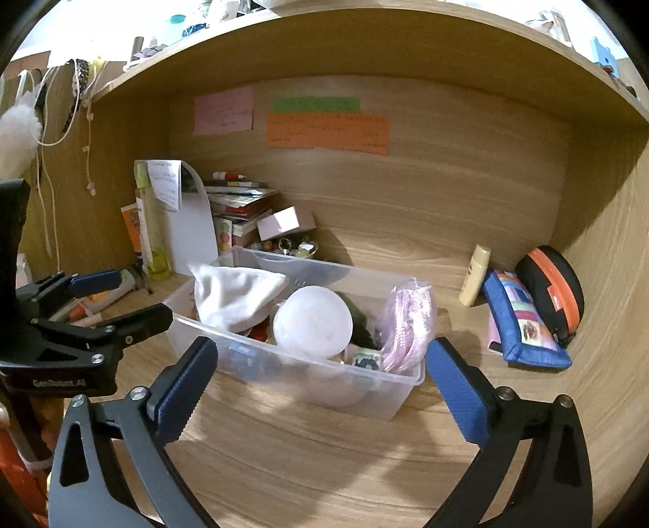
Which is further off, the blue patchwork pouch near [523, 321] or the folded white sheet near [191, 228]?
The folded white sheet.
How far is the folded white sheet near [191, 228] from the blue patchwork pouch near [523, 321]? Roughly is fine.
Approximately 0.50 meters.
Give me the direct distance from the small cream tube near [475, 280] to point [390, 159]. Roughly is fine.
Approximately 0.23 meters.
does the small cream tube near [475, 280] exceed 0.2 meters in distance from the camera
Yes.
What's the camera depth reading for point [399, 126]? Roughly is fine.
Approximately 0.32 meters.
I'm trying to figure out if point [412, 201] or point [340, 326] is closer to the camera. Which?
Point [340, 326].
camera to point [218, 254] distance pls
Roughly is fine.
Approximately 0.37 meters.
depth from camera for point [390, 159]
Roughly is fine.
Approximately 0.35 meters.
